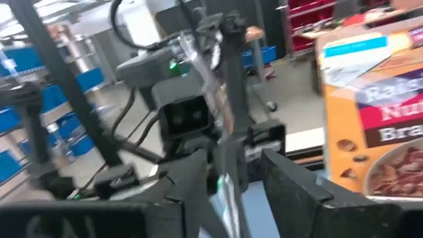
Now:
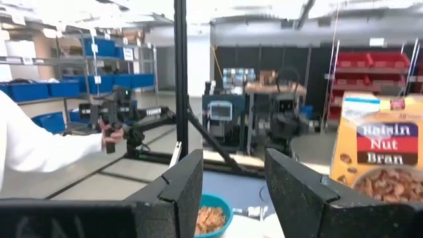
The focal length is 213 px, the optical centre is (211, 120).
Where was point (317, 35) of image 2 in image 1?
out of view
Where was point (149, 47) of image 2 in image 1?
[80, 39]
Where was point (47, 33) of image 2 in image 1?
out of view
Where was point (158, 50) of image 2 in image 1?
[93, 39]
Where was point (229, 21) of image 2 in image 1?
out of view
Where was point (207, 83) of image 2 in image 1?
hidden
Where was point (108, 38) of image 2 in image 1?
[21, 45]
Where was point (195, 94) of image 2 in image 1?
hidden
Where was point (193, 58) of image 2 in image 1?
[136, 34]
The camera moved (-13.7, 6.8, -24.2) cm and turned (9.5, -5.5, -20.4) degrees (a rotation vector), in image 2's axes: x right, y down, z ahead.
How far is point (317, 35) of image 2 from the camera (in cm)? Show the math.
Same point in image 1: out of view, so can't triangulate
Depth by eye ≈ 432.9 cm
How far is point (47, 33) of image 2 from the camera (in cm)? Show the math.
Same point in image 1: out of view, so can't triangulate
Depth by eye ≈ 324.9 cm
